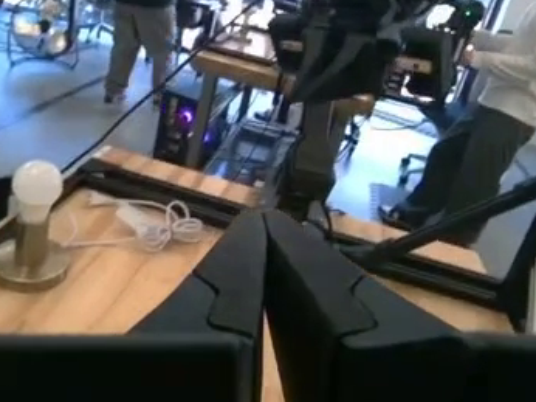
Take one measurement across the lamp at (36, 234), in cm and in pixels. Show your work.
Real size ≈ 15.8 cm
Endpoints: (20, 291), (56, 167)
Apparent size = sqrt((56 - 20)^2 + (291 - 167)^2) = 129 px
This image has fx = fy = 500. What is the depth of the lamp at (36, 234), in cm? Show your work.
Depth = focal length * real size / apparent size = 500 * 15.8 / 129 = 61.2 cm
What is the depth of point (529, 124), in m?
2.113
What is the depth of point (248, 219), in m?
0.101
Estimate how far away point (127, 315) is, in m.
0.612
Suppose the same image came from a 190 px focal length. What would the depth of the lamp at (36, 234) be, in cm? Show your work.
Depth = focal length * real size / apparent size = 190 * 15.8 / 129 = 23.3 cm
